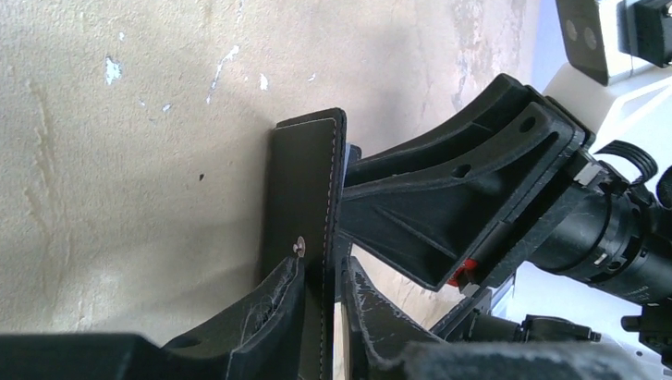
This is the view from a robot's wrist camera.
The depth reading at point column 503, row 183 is 6.8 inches.
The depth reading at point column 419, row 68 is 12.9 inches.
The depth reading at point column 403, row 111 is 12.4 inches.
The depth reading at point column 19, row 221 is 4.8 inches.
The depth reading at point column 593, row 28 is 6.3 inches.
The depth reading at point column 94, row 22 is 5.2 inches.
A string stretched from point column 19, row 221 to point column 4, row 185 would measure 0.5 inches.
